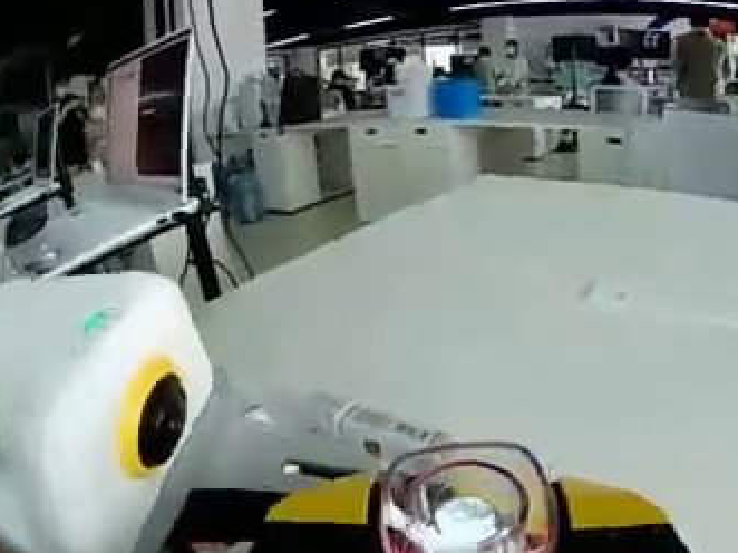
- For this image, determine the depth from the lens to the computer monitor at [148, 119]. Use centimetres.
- 63.8 centimetres, roughly.
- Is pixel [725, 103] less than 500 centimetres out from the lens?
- yes
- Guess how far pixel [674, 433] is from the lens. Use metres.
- 0.284 metres or so.
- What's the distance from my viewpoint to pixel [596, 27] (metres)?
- It's roughly 4.588 metres from the lens.
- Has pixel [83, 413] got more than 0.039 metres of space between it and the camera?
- yes
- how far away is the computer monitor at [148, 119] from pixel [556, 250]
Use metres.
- Straight line: 0.650 metres.
